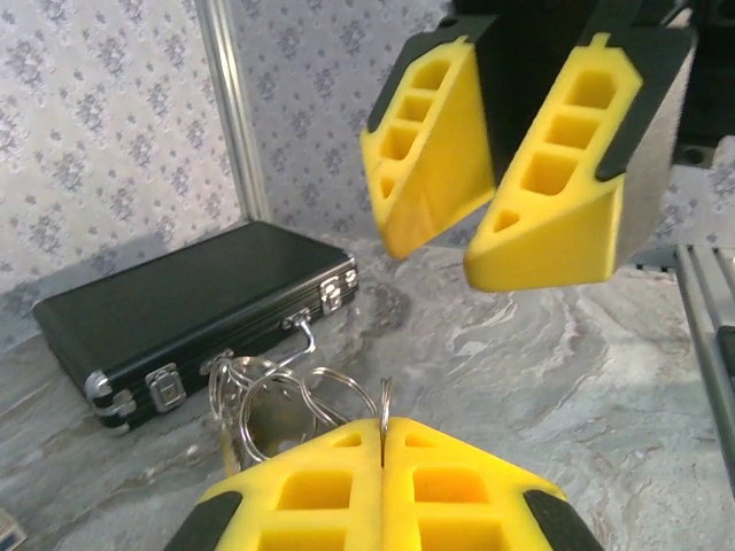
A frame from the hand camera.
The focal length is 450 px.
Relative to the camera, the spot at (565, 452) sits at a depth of 13 in.
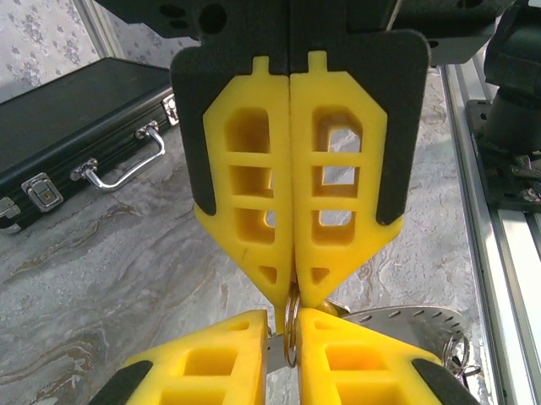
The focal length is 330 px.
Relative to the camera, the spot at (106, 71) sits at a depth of 20 in.
